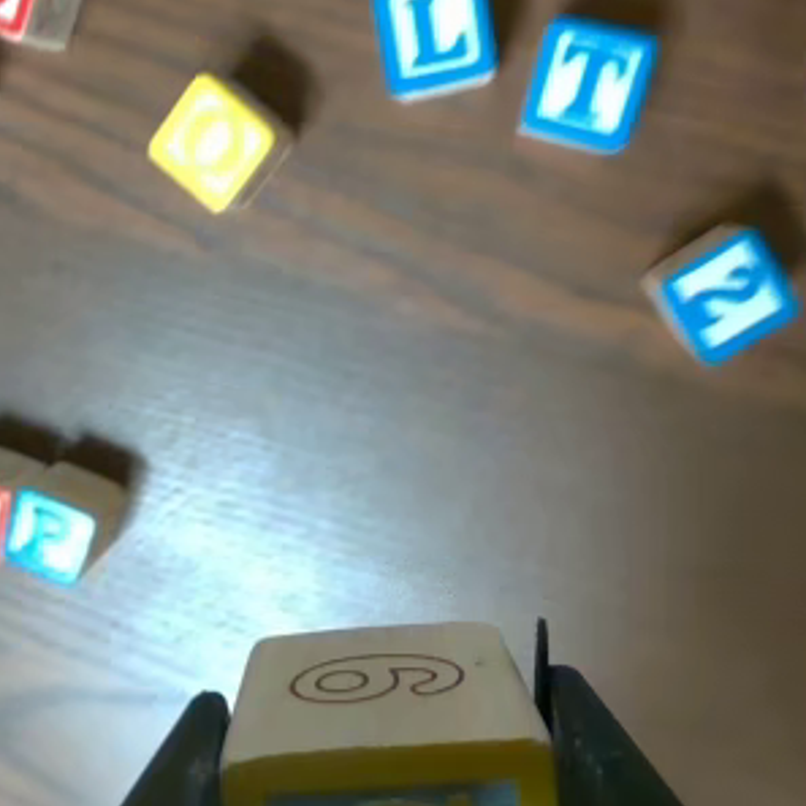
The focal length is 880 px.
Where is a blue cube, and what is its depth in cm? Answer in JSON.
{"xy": [432, 4], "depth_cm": 24.4}
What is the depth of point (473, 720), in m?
0.079
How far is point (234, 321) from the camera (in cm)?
31.2
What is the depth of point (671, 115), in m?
0.272
